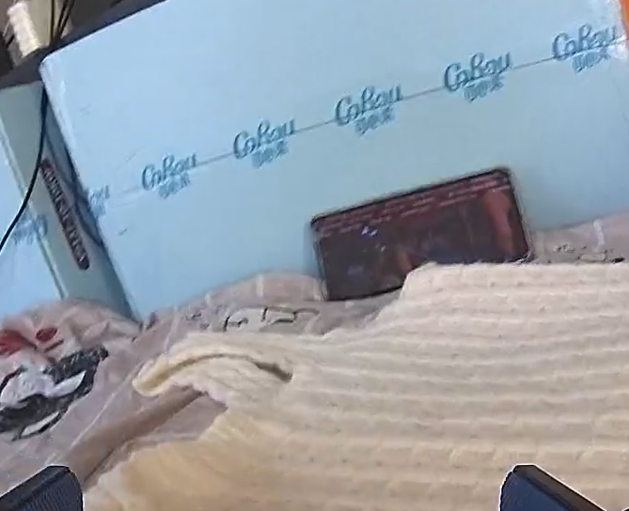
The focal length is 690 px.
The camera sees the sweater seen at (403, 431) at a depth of 28.3 cm.
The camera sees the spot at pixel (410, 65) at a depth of 51.9 cm.
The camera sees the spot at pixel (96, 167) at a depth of 59.2 cm.
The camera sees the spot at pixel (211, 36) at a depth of 54.2 cm.
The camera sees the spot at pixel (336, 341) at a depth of 41.9 cm.
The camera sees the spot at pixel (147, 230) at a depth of 60.0 cm.
